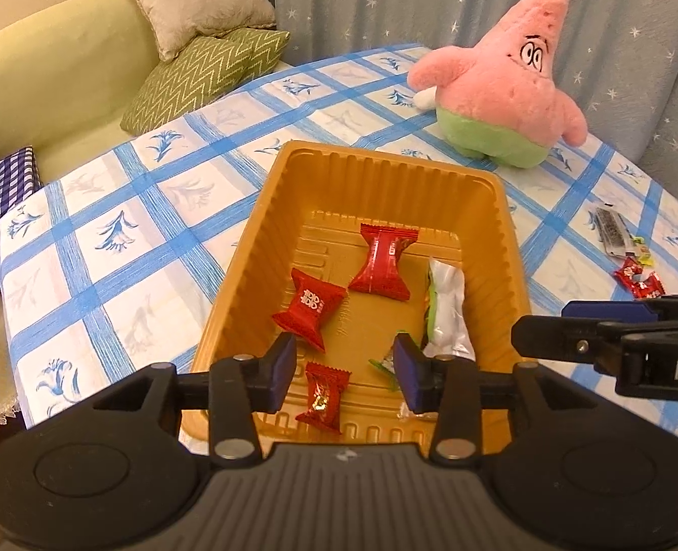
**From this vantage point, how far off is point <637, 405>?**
It's roughly 25.7cm from the lens.

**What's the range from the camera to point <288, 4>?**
The depth is 96.0cm.

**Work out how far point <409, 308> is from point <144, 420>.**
Close to 26.8cm.

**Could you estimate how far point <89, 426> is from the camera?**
Somewhere near 5.9cm.

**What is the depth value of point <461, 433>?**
Looks like 6.6cm.

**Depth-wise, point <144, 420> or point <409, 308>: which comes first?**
The closer one is point <144, 420>.

